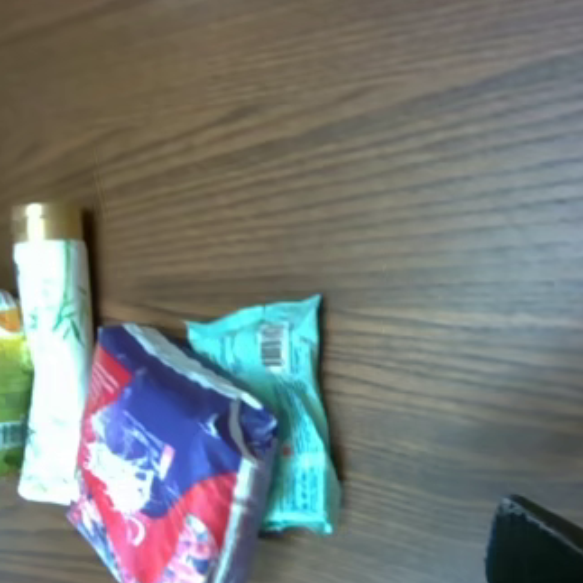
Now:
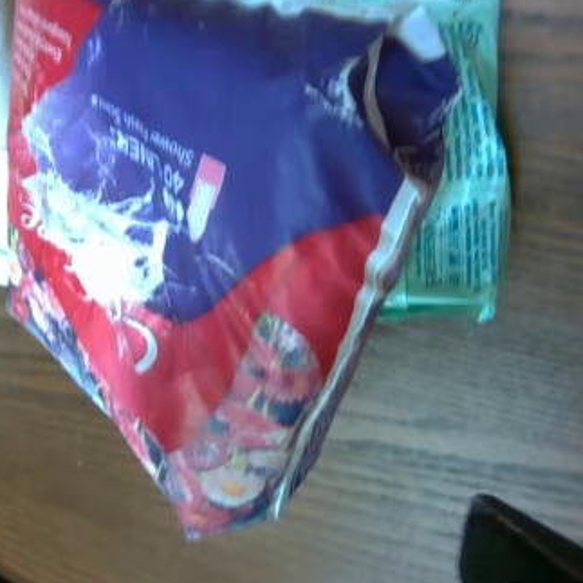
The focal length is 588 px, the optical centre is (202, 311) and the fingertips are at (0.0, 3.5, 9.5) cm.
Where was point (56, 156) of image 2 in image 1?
[106, 435]
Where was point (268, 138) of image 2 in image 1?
[187, 439]
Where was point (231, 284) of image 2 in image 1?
[175, 500]
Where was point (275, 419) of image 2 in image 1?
[195, 569]
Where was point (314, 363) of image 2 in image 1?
[212, 540]
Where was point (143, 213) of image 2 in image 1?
[143, 466]
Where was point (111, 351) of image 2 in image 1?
[122, 536]
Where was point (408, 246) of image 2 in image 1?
[260, 487]
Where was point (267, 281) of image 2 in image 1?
[189, 499]
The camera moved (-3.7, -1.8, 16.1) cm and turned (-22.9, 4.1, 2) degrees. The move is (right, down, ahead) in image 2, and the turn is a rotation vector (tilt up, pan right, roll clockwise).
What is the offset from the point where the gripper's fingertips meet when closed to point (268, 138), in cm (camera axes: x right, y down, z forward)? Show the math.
Same point in image 1: (187, 439)
Lens distortion: small
Corrected for the turn = (187, 439) rotated by (22.9, -4.1, -2) degrees = (145, 202)
Parallax in x = 145 − 268 = -123 px
Pixels from centre = 145 − 202 = -57 px
Depth = (focal length × move right − pixels from centre × move ahead) ÷ parallax = (588 × (-3.7) − (-57) × 16.1) ÷ (-123) = (-2175.6 − (-917.7)) ÷ (-123) = -1257.9 ÷ (-123) = 10.2 cm
Right of the camera = (x − centre x) × depth ÷ focal length = (268 − 202) × 10.2 ÷ 588 = 1.1 cm
Down from the camera = (y − centre y) × depth ÷ focal length = (138 − 311) × 10.2 ÷ 588 = -3.0 cm
From the fingertips = (right, down, depth) − fingertips = (1.1, -3.0, 10.2) − (0.0, 3.5, 9.5) = (1.1, -6.5, 0.7) cm
Between the fingers? no
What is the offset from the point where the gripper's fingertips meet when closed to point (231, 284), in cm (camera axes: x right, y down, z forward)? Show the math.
Same point in image 1: (175, 500)
Lens distortion: small
Corrected for the turn = (175, 500) rotated by (22.9, -4.1, -2) degrees = (137, 261)
Parallax in x = 137 − 231 = -94 px
Pixels from centre = 137 − 202 = -65 px
Depth = (focal length × move right − pixels from centre × move ahead) ÷ parallax = (588 × (-3.7) − (-65) × 16.1) ÷ (-94) = (-2175.6 − (-1046.5)) ÷ (-94) = -1129.1 ÷ (-94) = 12.0 cm
Right of the camera = (x − centre x) × depth ÷ focal length = (231 − 202) × 12.0 ÷ 588 = 0.6 cm
Down from the camera = (y − centre y) × depth ÷ focal length = (284 − 311) × 12.0 ÷ 588 = -0.6 cm
From the fingertips = (right, down, depth) − fingertips = (0.6, -0.6, 12.0) − (0.0, 3.5, 9.5) = (0.6, -4.1, 2.5) cm
Between the fingers? no
